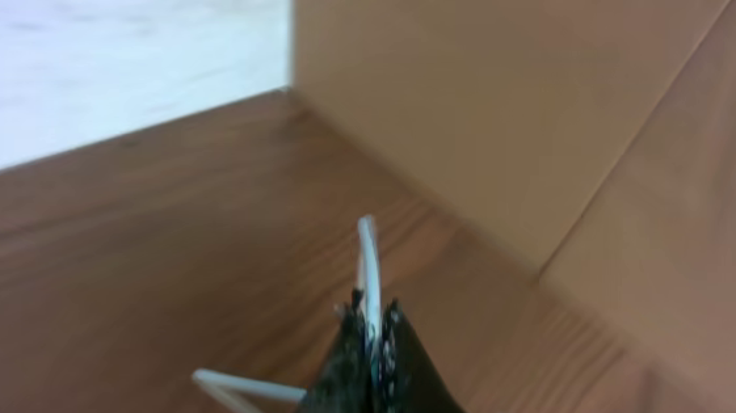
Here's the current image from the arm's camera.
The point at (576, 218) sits 37.4 cm from the camera.
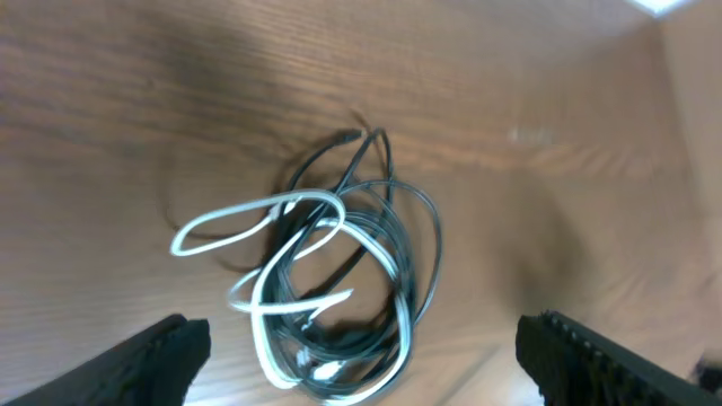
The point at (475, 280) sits 36.3 cm from the camera.
